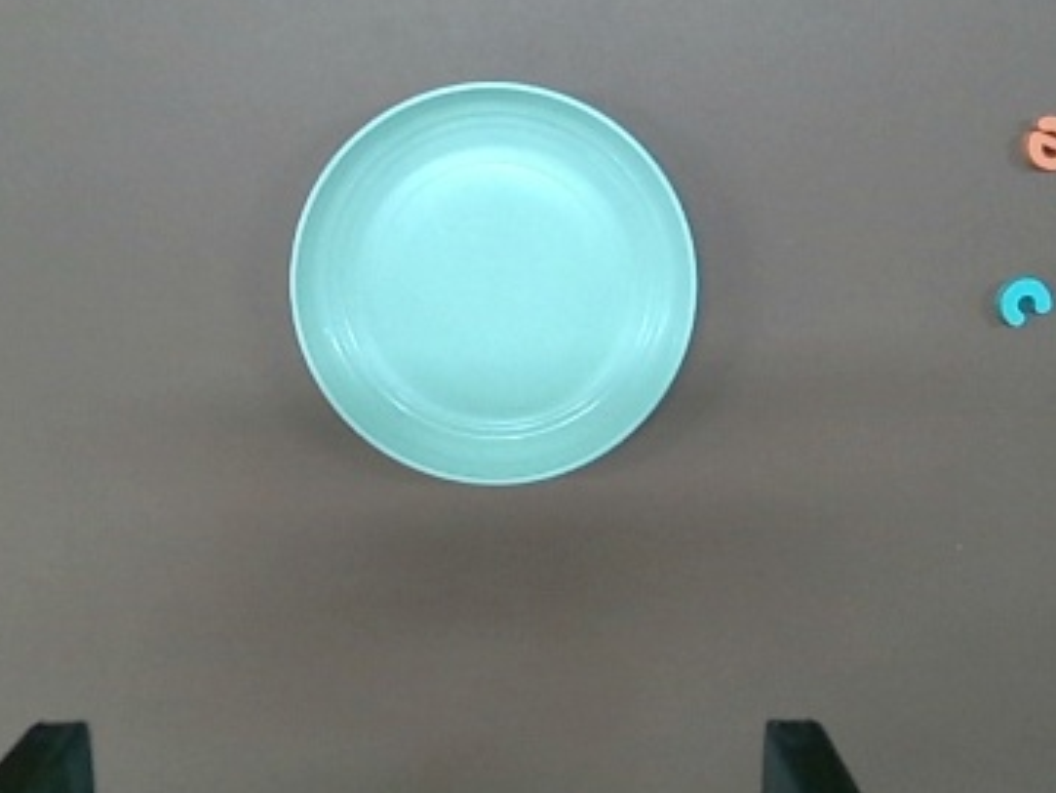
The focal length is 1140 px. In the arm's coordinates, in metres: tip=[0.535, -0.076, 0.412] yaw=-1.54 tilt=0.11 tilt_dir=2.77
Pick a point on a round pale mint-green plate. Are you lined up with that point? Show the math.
Round pale mint-green plate: pixel (489, 247)
Spot straight below the gripper: (518, 284)
Error right in the image ≈ -0.014 m
Error up in the image ≈ 0.019 m
Image right, in the arm's axes = (cos(yaw), sin(yaw)) = (cos(-1.54), sin(-1.54)) = (0.031, -1.000)
Image up, in the arm's axes = (-sin(yaw), cos(yaw)) = (1.000, 0.031)
Move = error right · image right + error up · image up = -0.014 · (0.031, -1.000) + 0.019 · (1.000, 0.031) = (0.019, 0.015) m
New position = tip + move = (0.535, -0.076) + (0.019, 0.015) = (0.554, -0.061) m
Length of the move = √(0.019² + 0.015²) = 0.024 m
Lined up (within 0.02 m)? 0.024 ≥ 0.02, so no
